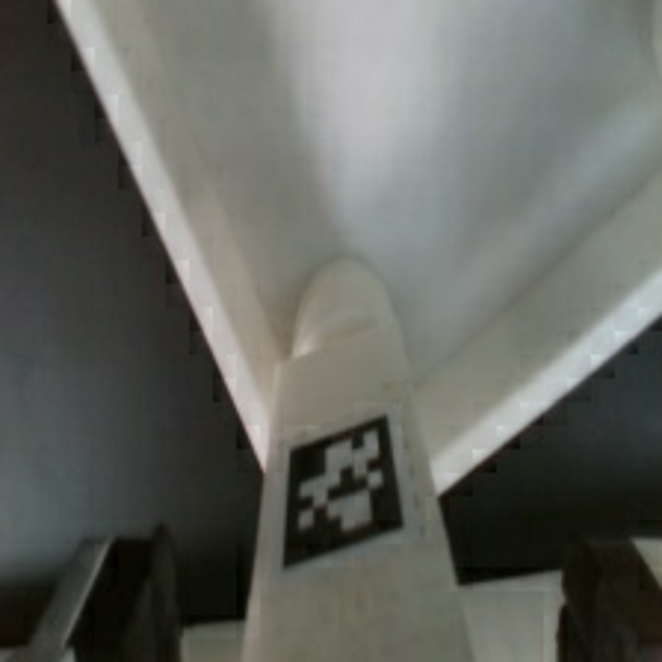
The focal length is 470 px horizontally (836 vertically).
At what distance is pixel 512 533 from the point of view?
170 millimetres

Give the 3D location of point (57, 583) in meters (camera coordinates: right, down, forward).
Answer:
(-0.103, 0.054, 0.174)

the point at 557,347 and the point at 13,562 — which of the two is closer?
the point at 557,347

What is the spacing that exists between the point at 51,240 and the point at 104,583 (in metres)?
0.095

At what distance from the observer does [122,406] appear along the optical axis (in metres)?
0.157

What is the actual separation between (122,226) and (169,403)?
0.118ft

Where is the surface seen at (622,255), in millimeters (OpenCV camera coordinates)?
(81, -11, 133)

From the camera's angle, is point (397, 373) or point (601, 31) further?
point (601, 31)

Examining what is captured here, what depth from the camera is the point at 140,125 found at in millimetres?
110

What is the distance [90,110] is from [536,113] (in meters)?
0.129

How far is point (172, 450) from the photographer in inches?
6.36

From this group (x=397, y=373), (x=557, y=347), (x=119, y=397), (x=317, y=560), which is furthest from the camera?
(x=119, y=397)

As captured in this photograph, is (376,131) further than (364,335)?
Yes

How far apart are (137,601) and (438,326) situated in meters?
0.103

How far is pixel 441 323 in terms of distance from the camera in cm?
15.0

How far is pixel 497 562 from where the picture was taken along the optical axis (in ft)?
0.569

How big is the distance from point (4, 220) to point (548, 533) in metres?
0.191

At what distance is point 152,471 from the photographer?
16.3cm

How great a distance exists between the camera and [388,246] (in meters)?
0.144

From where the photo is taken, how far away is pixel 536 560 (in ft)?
0.568

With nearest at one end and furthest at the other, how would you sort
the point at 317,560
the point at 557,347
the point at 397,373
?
the point at 317,560 < the point at 397,373 < the point at 557,347

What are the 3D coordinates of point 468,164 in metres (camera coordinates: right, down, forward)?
(0.039, -0.027, 0.139)

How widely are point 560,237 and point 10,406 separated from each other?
0.181m
